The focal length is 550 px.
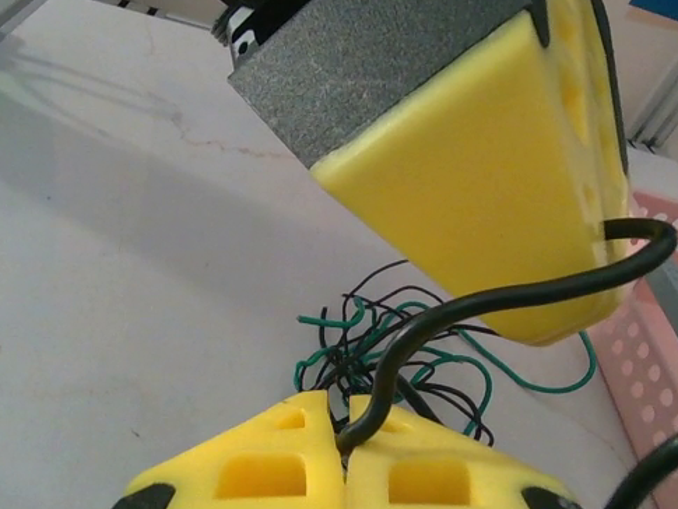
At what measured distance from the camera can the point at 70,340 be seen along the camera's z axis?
24.4cm

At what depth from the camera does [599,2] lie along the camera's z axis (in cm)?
10.4

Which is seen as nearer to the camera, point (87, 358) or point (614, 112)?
point (614, 112)

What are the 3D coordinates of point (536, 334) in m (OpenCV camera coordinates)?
(0.027, 0.011, 0.075)

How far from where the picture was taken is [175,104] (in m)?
0.413

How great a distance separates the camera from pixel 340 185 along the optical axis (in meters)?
0.073

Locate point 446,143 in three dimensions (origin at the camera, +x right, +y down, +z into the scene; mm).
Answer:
(13, -14, 67)

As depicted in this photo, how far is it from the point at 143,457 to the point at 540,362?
0.731ft

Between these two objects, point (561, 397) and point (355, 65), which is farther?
point (561, 397)

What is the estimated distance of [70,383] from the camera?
0.230 metres

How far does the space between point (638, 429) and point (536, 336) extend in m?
0.265

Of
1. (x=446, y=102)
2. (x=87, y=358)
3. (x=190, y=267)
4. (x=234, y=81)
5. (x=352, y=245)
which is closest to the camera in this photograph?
(x=446, y=102)

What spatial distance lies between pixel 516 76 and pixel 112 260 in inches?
10.34

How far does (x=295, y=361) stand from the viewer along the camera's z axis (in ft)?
0.897

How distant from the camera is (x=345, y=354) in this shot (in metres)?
0.277

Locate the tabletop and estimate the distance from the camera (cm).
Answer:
[63, 214], 29.7 cm

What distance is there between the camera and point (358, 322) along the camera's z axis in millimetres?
302

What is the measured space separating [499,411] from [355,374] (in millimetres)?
83
